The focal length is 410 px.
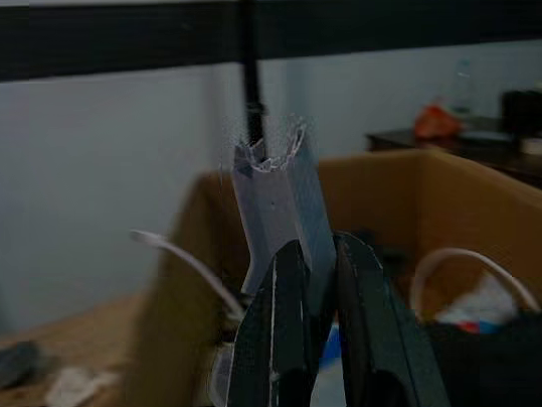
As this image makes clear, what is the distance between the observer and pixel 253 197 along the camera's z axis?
0.112 m

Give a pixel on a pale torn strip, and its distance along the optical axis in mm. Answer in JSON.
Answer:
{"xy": [278, 197], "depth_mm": 104}

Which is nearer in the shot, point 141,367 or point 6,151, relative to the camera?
point 141,367

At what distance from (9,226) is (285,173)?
94.7cm

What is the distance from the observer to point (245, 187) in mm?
113

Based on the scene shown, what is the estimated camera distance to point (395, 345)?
2.74 inches

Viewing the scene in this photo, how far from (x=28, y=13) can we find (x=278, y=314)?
960mm

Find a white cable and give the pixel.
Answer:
[205, 273]

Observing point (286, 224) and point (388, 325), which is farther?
point (286, 224)

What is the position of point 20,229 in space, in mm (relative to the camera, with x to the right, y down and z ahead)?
(-530, 53, 875)

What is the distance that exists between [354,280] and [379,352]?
0.70 inches

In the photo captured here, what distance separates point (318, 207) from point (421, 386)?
49mm

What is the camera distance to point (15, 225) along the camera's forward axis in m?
0.871

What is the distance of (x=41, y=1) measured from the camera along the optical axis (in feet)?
2.637

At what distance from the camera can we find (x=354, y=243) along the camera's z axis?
0.094m

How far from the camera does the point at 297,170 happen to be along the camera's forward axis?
0.334 feet

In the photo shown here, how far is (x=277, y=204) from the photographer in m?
0.105

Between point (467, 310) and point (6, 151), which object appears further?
point (6, 151)

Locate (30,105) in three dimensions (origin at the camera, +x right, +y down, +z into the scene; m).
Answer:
(-0.495, -0.203, 0.842)
